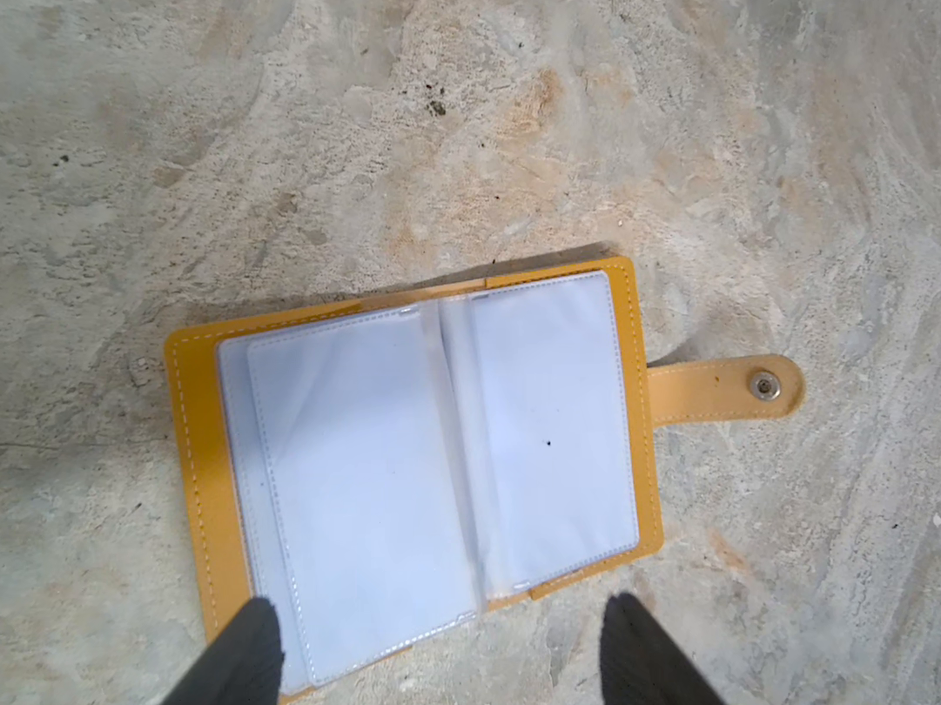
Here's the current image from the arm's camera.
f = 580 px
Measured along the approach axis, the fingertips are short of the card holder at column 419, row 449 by 78 mm.
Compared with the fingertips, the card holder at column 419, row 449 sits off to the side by 8 mm left.
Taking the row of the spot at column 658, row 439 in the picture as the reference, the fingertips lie below it.
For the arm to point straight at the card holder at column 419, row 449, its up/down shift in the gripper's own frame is 37 mm down.
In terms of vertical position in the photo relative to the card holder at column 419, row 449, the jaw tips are further down.
